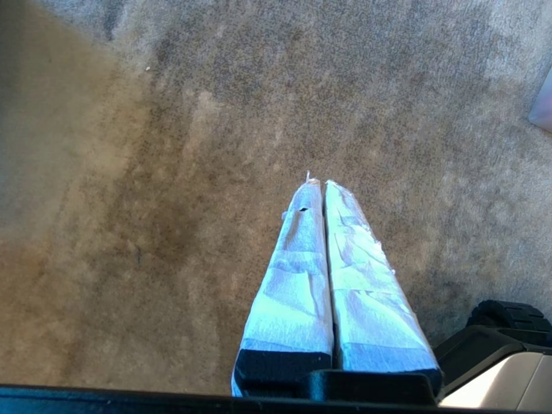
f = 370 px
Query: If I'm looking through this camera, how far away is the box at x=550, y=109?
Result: 51.4 centimetres
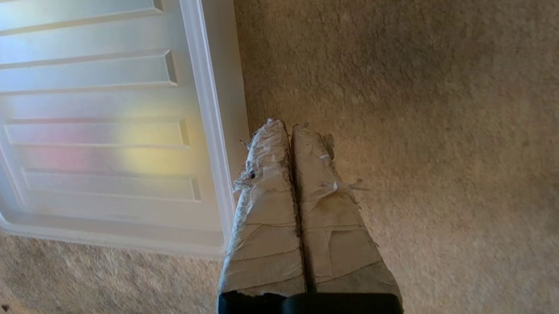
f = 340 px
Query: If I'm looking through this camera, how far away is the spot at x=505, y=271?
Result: 25.1 centimetres
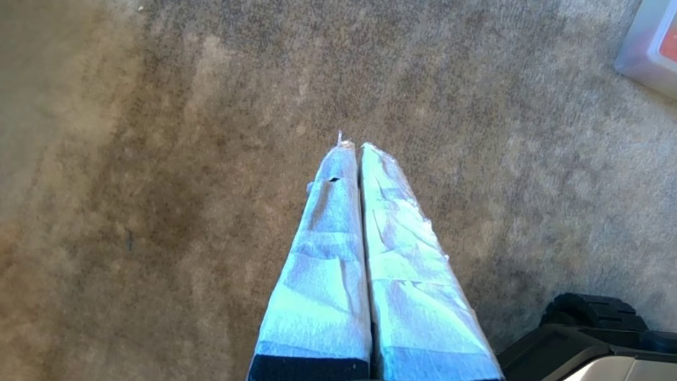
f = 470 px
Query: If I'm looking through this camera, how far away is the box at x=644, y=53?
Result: 53.6 centimetres
